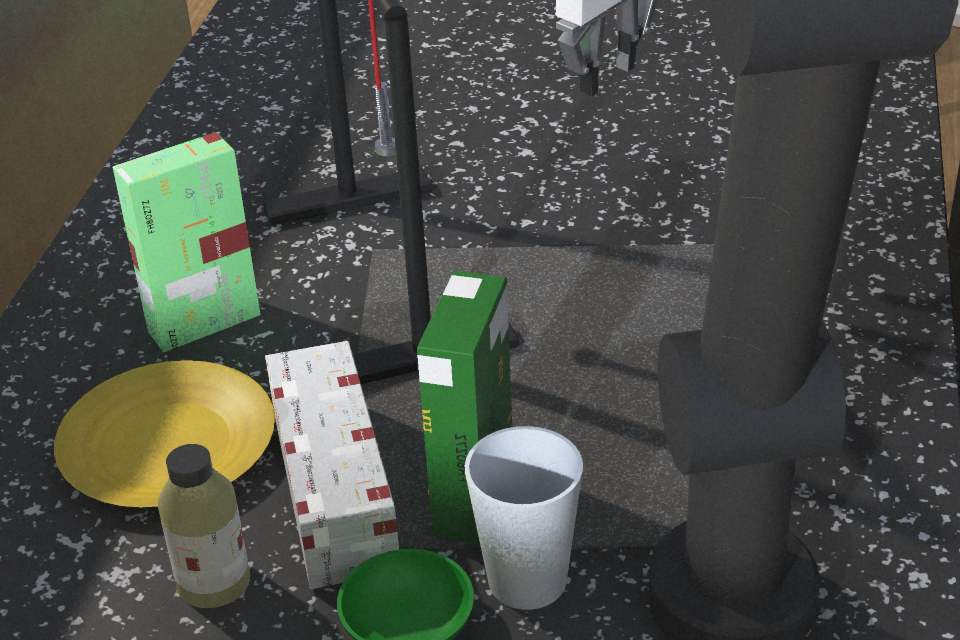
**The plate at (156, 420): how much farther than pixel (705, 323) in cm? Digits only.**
35

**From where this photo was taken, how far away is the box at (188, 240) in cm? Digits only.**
132

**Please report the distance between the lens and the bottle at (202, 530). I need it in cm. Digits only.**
109

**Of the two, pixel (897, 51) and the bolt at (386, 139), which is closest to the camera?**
pixel (897, 51)

